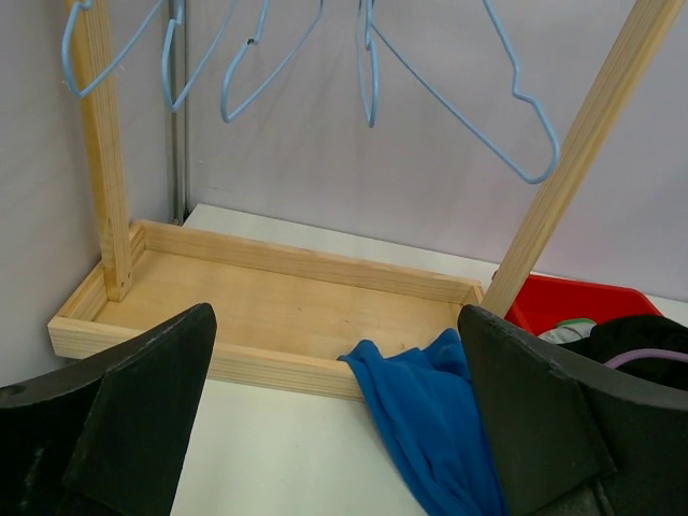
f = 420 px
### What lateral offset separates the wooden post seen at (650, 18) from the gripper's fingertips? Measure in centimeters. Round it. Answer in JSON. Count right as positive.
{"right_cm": 28}

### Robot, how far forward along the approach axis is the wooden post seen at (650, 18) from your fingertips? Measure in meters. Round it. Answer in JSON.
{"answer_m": 0.33}

